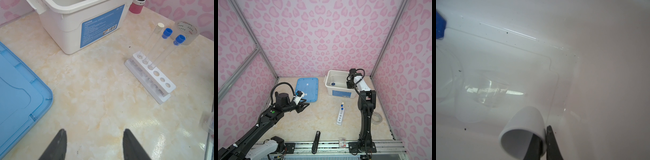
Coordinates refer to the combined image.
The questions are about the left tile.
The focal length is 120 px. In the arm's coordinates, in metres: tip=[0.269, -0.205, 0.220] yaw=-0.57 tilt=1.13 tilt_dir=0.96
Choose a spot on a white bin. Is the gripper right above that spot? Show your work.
White bin: at (74, 19)
Spot straight below the gripper: (82, 156)
Offset right in the image ≈ -0.037 m
Offset up in the image ≈ 0.252 m
Image right, in the arm's axes = (cos(yaw), sin(yaw)) = (cos(-0.57), sin(-0.57)) = (0.842, -0.540)
Image up, in the arm's axes = (-sin(yaw), cos(yaw)) = (0.540, 0.842)
Move = offset right × image right + offset up × image up = -0.037 × (0.842, -0.540) + 0.252 × (0.540, 0.842) = (0.105, 0.232) m
Goal = tip + move = (0.269, -0.205) + (0.105, 0.232) = (0.374, 0.027) m
Length of the move = √(0.105² + 0.232²) = 0.255 m
Lined up (within 0.02 m)? 0.255 ≥ 0.02, so no
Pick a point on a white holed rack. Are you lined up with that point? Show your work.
White holed rack: at (162, 87)
Spot straight below the gripper: (82, 156)
Offset right in the image ≈ 0.203 m
Offset up in the image ≈ 0.137 m
Image right, in the arm's axes = (cos(yaw), sin(yaw)) = (cos(-0.57), sin(-0.57)) = (0.842, -0.540)
Image up, in the arm's axes = (-sin(yaw), cos(yaw)) = (0.540, 0.842)
Move = offset right × image right + offset up × image up = 0.203 × (0.842, -0.540) + 0.137 × (0.540, 0.842) = (0.245, 0.006) m
Goal = tip + move = (0.269, -0.205) + (0.245, 0.006) = (0.514, -0.199) m
Length of the move = √(0.245² + 0.006²) = 0.245 m
Lined up (within 0.02 m)? 0.245 ≥ 0.02, so no
